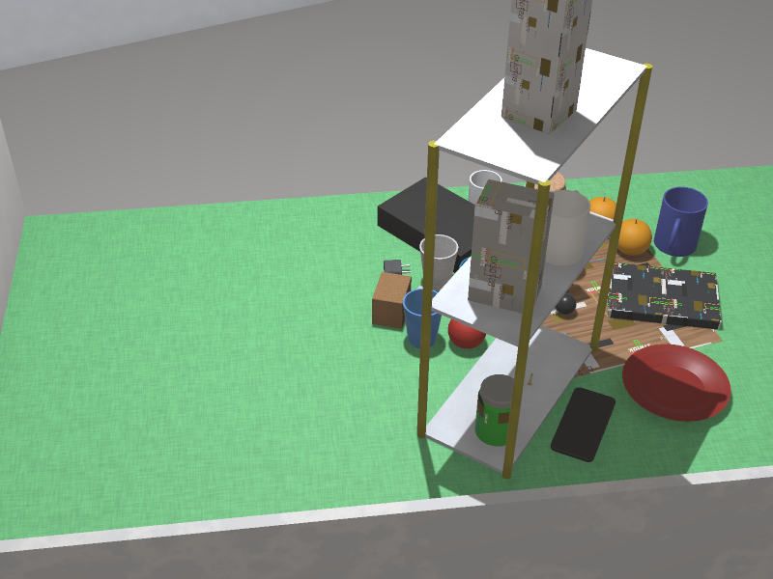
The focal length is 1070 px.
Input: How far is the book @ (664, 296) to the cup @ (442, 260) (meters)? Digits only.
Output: 0.42
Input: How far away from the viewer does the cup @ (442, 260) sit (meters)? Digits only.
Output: 1.96
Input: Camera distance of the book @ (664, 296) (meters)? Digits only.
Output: 1.99
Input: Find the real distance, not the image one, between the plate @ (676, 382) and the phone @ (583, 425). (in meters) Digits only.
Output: 0.20
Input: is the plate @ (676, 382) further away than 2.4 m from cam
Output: no
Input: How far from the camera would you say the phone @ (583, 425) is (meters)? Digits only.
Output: 1.77
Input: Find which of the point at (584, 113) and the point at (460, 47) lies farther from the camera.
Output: point at (460, 47)
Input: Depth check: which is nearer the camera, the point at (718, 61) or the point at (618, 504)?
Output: point at (618, 504)
